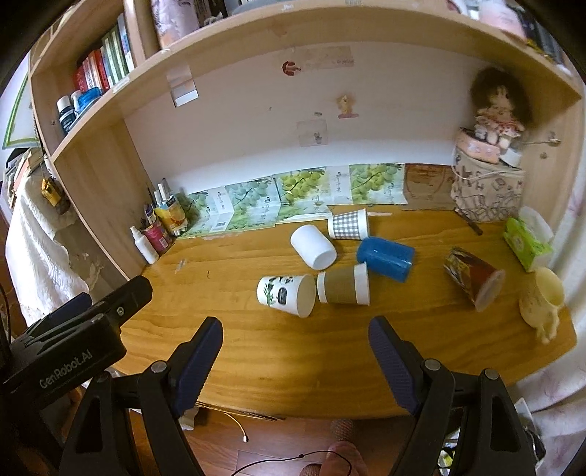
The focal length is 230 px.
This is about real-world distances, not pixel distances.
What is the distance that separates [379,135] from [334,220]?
260 millimetres

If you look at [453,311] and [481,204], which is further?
[481,204]

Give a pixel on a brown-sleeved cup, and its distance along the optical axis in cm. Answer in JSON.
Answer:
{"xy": [342, 288], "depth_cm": 34.7}

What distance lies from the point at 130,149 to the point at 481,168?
3.188ft

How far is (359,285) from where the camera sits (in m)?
0.335

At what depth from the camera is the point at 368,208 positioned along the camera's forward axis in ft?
1.861

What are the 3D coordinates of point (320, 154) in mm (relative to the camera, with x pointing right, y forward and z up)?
(61, 538, 269)

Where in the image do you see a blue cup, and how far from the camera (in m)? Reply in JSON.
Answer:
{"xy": [385, 258], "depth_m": 0.376}

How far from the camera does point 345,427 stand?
746 millimetres

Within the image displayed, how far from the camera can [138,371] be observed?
0.344 meters

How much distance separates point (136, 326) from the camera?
0.432 m

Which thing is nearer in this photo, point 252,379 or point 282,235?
point 252,379

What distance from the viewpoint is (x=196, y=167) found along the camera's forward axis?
585 mm

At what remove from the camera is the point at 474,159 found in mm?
373

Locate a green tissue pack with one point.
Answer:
[526,244]

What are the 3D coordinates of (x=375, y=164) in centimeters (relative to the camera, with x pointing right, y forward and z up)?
(20.7, 53.5, 24.7)

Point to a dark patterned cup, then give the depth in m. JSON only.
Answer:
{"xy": [473, 280], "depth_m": 0.288}

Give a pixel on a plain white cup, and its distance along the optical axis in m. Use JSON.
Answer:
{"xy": [313, 246], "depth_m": 0.432}

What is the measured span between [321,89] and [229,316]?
537mm

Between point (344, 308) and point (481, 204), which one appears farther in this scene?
point (481, 204)

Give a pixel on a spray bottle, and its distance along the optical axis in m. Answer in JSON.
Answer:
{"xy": [145, 247], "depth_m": 0.561}

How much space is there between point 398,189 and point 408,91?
0.284m

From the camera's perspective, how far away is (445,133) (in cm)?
43.1
